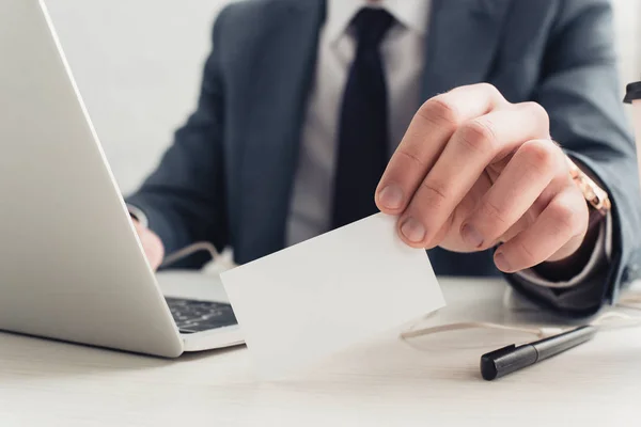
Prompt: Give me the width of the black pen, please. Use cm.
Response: 1.0 cm

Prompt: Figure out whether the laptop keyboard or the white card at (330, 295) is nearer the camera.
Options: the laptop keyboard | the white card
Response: the white card

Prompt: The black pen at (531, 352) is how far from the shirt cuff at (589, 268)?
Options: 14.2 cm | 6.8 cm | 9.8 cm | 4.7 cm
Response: 14.2 cm

